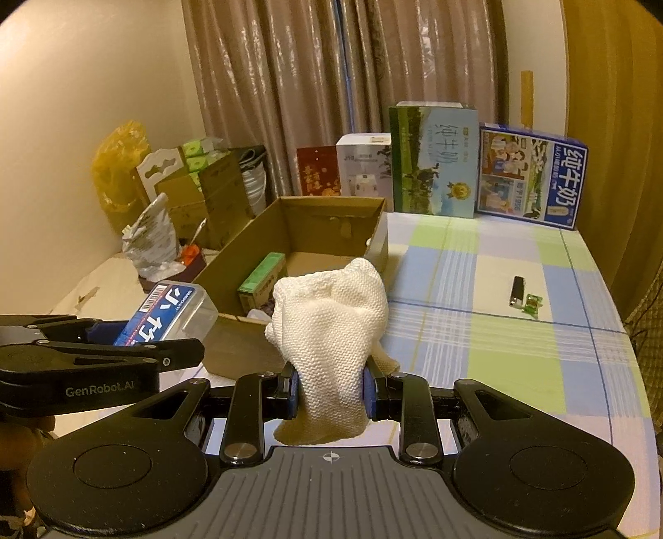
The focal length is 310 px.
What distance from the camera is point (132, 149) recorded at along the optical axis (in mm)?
1250

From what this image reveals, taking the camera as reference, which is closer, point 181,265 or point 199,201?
point 181,265

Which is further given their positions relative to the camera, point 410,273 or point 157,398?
point 410,273

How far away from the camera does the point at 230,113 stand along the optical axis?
173.3 cm

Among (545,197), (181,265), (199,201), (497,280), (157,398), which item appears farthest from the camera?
(199,201)

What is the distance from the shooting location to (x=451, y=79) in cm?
120.4

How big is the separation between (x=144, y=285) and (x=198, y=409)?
127.0 centimetres

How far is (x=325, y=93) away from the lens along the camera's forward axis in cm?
144.3

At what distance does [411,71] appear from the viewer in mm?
1242

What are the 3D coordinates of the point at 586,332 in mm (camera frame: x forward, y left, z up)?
(380, -426, -74)

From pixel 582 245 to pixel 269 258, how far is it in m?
0.721

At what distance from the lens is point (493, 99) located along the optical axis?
116.4 cm

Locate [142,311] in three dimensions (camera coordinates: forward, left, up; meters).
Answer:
(0.198, 0.138, -0.018)

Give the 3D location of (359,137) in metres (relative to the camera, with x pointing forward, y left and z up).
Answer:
(0.712, -0.075, 0.375)

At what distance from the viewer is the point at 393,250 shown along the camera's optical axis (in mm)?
634

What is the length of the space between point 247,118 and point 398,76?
95.6 cm

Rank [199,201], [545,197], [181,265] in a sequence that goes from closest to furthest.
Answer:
[545,197], [181,265], [199,201]

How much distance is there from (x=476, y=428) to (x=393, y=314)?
0.432 m

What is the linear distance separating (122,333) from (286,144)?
5.764 ft

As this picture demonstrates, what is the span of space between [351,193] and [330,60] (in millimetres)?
1104

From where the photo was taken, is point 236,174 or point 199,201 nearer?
point 199,201

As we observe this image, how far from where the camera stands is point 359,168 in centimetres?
72.2

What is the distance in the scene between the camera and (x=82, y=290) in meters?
1.250
